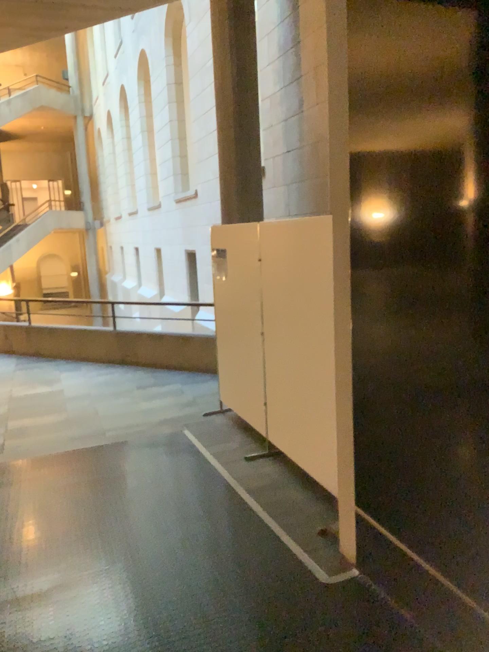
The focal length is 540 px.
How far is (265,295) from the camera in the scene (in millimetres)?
4438

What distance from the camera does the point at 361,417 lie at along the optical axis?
8.58 ft

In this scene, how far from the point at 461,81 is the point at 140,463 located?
357 cm

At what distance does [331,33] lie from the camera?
241 centimetres

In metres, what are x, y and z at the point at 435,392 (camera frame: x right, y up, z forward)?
(0.72, -0.27, 2.02)

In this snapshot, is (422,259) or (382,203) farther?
(382,203)

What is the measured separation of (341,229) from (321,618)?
68.0 inches

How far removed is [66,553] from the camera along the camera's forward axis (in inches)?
118

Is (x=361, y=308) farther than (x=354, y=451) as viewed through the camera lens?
No

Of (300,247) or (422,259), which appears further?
(300,247)

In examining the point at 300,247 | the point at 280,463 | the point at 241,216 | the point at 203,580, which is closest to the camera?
the point at 203,580

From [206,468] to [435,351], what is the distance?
2.61 metres

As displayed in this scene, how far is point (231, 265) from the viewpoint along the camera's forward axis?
4953mm

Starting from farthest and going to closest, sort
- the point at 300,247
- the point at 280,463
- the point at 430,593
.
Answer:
the point at 280,463, the point at 300,247, the point at 430,593

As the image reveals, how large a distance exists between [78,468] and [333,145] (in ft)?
10.5

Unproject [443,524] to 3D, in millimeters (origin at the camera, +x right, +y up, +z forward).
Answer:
(757, -781, 2059)

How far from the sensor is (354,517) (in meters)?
2.73

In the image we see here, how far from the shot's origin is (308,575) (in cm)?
265

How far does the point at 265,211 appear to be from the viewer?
14.3 ft

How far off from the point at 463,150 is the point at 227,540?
92.2 inches

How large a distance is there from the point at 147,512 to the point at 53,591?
87 cm

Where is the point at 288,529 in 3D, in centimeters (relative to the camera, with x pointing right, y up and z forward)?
(26, -123, 318)

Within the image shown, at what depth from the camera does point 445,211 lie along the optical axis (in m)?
1.88
